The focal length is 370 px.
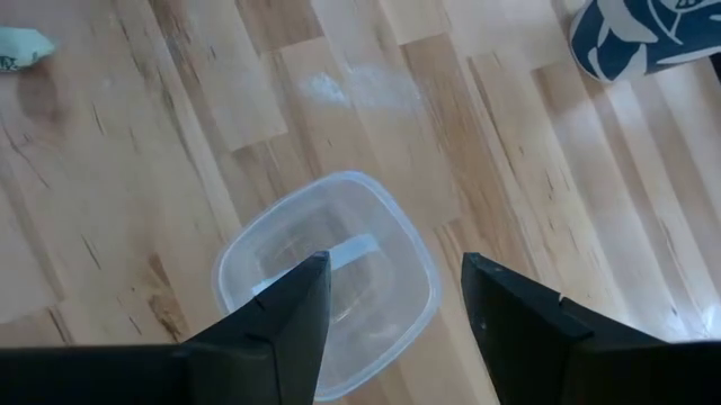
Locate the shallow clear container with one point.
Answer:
(372, 295)

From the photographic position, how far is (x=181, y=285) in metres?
0.190

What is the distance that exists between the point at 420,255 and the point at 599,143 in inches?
6.66

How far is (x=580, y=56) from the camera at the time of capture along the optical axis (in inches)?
10.68

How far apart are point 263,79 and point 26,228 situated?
0.139 m

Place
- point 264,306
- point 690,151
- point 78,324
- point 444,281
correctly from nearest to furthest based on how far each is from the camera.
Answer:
1. point 264,306
2. point 78,324
3. point 444,281
4. point 690,151

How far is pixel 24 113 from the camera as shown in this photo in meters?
0.179

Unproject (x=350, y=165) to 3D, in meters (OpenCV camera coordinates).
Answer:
(-0.008, -0.023, 0.221)

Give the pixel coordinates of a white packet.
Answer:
[344, 253]

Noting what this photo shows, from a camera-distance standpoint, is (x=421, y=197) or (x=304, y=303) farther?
(x=421, y=197)

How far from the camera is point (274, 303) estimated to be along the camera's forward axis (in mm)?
74

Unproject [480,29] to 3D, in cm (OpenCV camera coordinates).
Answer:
(8.2, -12.3, 25.6)

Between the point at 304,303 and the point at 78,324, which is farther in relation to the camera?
the point at 78,324

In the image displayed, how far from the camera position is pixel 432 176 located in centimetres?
23.4

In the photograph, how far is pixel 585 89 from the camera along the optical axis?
0.904 feet

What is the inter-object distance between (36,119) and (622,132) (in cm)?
37.7

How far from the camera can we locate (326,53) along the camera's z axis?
22.4 centimetres

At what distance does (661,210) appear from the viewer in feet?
0.927

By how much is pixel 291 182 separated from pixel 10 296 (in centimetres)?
14.2
